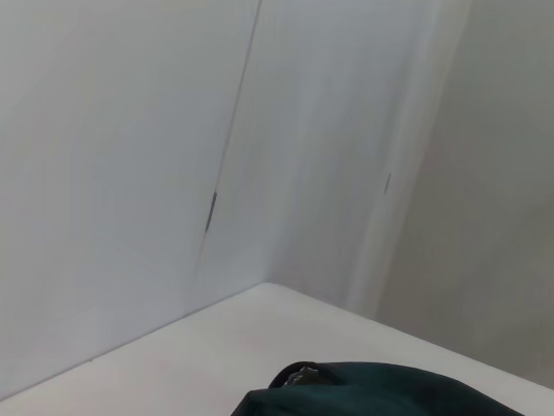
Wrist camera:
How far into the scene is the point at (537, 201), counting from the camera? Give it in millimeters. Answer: approximately 1603 mm
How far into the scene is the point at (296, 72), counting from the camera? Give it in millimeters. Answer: approximately 756 mm
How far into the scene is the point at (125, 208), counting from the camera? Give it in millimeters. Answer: approximately 534 mm
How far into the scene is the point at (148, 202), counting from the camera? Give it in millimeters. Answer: approximately 562 mm
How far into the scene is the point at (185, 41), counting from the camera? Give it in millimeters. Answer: approximately 533 mm
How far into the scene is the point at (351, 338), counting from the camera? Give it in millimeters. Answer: approximately 801 mm
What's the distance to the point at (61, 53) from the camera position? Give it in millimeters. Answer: approximately 413 mm
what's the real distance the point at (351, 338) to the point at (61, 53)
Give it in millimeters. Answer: approximately 527 mm
